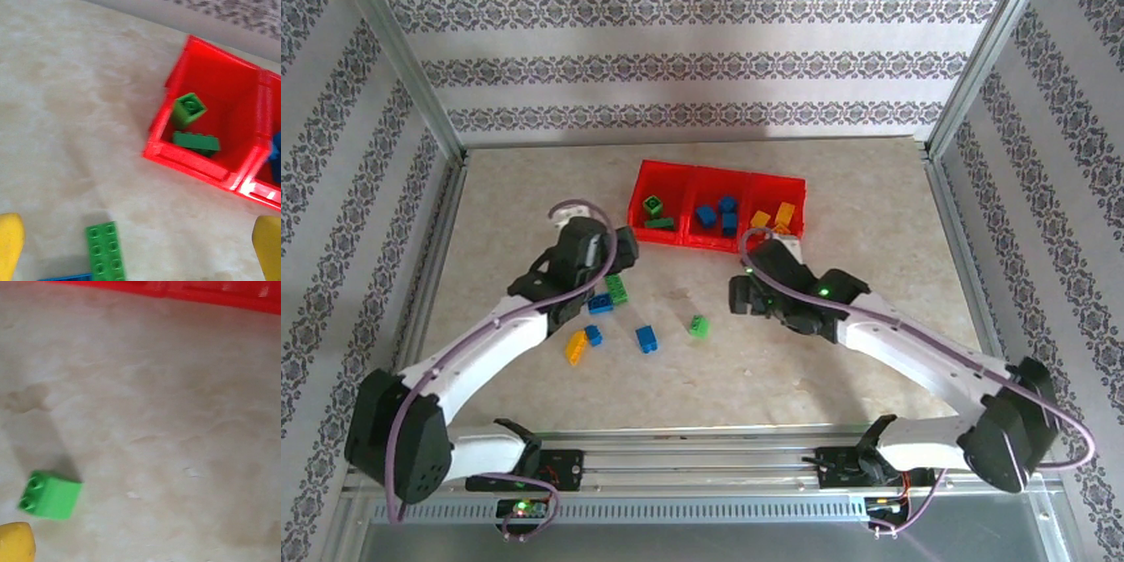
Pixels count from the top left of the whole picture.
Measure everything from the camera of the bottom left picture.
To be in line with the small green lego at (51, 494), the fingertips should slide 0.094 meters left.
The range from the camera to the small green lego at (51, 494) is 0.228 meters.
